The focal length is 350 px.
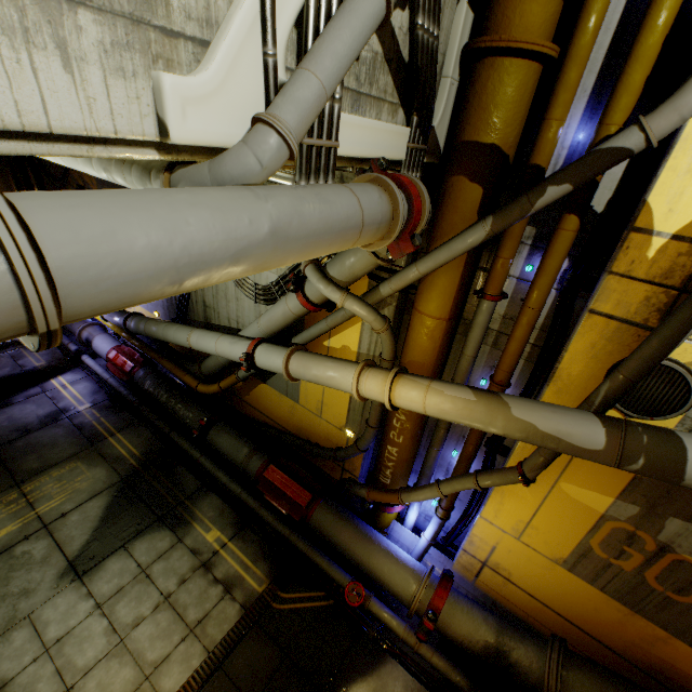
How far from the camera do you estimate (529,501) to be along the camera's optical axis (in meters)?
5.45

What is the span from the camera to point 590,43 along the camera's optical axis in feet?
11.0

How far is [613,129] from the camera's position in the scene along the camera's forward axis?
3.44 m

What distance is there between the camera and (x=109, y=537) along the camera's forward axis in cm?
693

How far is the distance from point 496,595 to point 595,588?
186 cm

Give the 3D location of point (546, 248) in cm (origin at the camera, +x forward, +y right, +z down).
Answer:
(418, 242, -118)

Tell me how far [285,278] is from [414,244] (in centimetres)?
392

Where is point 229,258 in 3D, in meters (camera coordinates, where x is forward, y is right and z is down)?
(1.77, -0.59, -0.45)

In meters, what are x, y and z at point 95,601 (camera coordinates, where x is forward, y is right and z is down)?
(6.02, -4.36, 4.45)

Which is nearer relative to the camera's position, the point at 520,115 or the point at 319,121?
the point at 319,121

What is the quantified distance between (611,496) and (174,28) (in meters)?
6.45

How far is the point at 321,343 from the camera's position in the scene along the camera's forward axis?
272 inches

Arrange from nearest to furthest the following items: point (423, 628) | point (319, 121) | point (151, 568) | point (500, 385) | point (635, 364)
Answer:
point (319, 121)
point (635, 364)
point (500, 385)
point (423, 628)
point (151, 568)

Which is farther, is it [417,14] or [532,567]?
[532,567]

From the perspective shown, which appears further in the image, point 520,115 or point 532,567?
point 532,567

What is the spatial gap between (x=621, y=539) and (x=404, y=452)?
10.6ft

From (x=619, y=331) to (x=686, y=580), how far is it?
3.52 m

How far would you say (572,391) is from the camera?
4.50 metres

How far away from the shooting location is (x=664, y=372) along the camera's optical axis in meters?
3.82

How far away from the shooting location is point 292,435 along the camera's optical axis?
8.44 metres

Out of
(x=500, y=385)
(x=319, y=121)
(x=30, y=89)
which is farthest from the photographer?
(x=500, y=385)

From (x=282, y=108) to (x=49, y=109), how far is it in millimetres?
1098

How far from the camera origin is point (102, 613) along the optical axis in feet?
19.3
